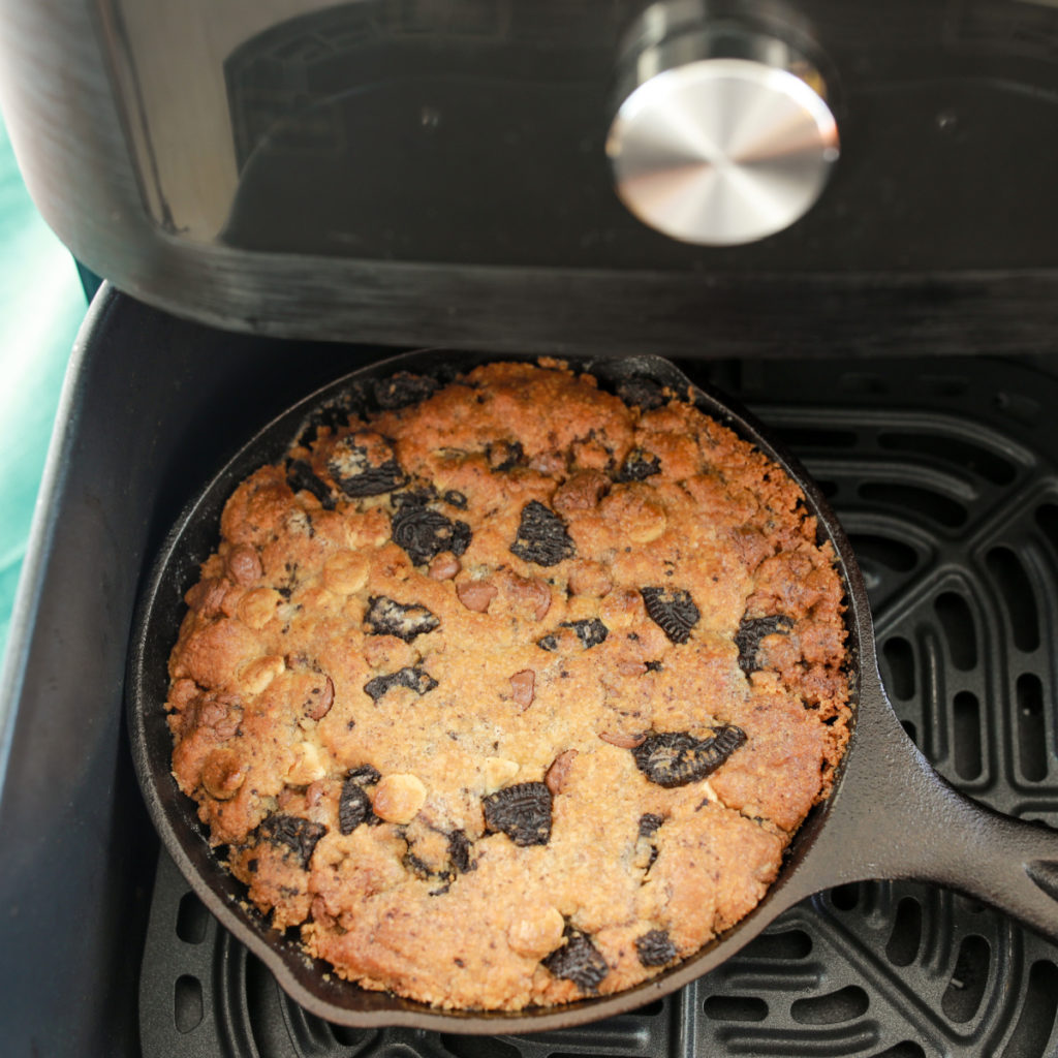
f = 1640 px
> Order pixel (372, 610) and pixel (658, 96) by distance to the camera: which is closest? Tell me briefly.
Of pixel (372, 610) and pixel (658, 96), nearest the camera position is pixel (658, 96).
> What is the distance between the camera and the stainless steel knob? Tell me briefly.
Looking through the camera, the stainless steel knob is about 0.326 metres away.
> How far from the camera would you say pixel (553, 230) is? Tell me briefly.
Relative to the camera, pixel (553, 230) sits at a depth of 0.346 metres.
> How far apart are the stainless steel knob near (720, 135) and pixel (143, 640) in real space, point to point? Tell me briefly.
The distance of the stainless steel knob near (720, 135) from pixel (143, 640) is about 0.240 metres.
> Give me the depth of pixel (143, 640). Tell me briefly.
From where the picture was taken, pixel (143, 640) is about 0.477 metres away.
